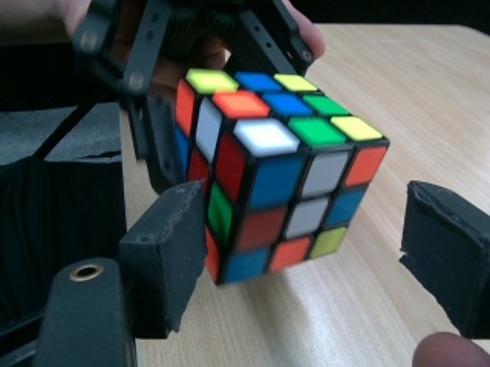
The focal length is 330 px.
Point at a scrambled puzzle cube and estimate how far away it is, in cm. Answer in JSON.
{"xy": [282, 153], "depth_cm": 9.1}
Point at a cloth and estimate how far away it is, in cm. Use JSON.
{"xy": [40, 211], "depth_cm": 26.4}
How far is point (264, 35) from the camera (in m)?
0.17
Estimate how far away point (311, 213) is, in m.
0.11
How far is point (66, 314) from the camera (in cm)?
5.2
